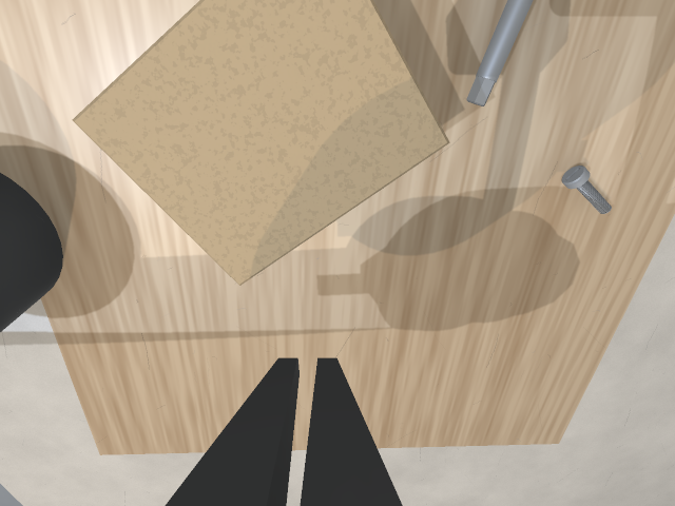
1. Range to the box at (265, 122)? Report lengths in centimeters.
9.7
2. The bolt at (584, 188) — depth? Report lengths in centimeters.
17.9
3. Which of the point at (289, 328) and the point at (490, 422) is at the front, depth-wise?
point at (289, 328)
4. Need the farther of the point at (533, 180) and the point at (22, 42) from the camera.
point at (533, 180)
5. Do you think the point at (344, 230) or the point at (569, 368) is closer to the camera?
point at (344, 230)
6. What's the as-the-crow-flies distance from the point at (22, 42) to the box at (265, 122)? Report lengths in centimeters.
12.6
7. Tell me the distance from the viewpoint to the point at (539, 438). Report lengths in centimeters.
28.0
